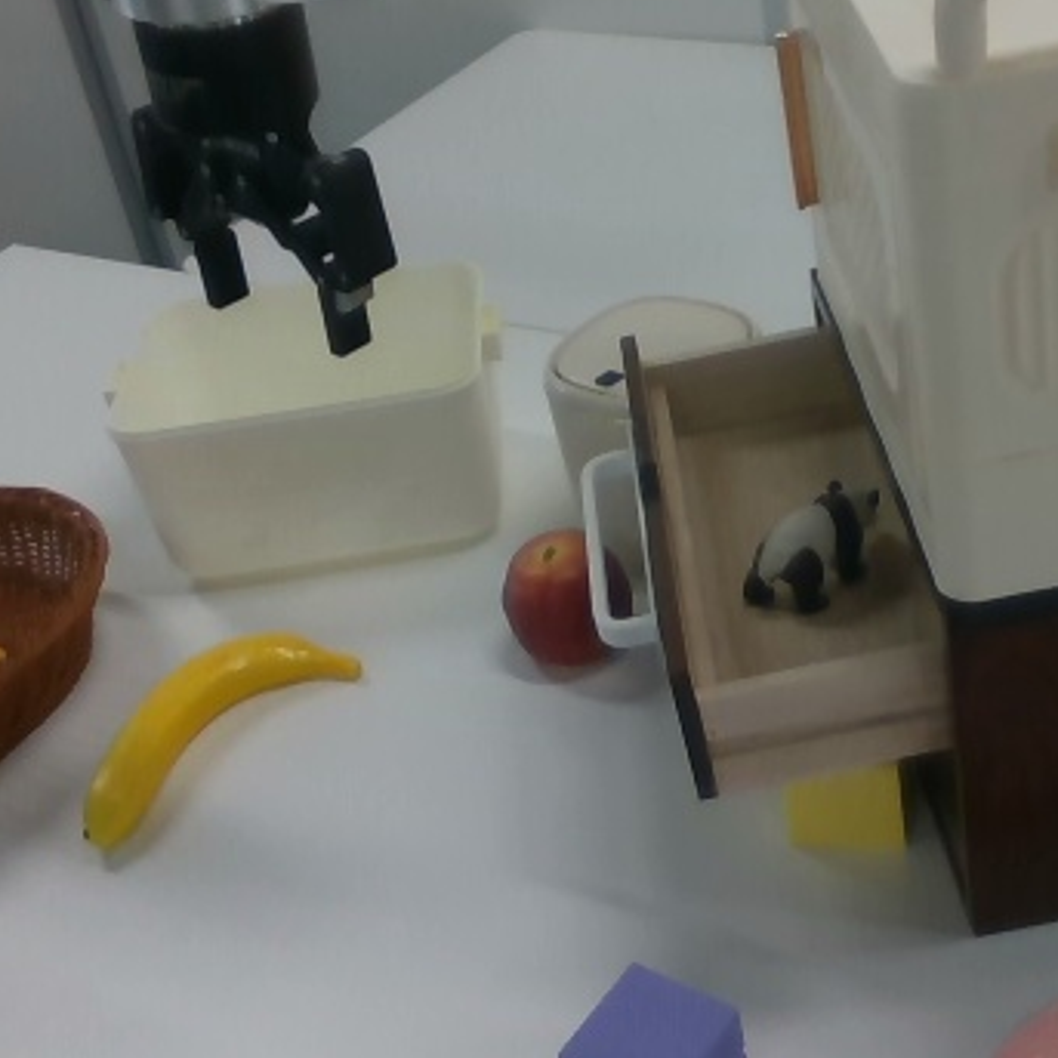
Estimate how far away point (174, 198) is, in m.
0.932
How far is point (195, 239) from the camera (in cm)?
92.3
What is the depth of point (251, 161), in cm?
86.1
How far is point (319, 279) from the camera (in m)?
0.870
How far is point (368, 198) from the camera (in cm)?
85.1
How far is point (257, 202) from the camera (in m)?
0.862
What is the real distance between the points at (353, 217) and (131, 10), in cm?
12.7
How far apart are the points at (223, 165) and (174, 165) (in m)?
0.055
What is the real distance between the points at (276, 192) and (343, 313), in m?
0.063
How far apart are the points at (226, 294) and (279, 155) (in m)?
0.124
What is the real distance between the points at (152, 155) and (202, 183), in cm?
4.7
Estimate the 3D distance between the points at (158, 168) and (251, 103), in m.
0.107
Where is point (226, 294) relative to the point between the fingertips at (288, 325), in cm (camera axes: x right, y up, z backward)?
-3.6, 1.7, -1.9
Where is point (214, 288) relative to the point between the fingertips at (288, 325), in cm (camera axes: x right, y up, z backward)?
-4.0, 1.9, -1.1
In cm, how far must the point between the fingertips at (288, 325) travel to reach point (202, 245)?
5.9
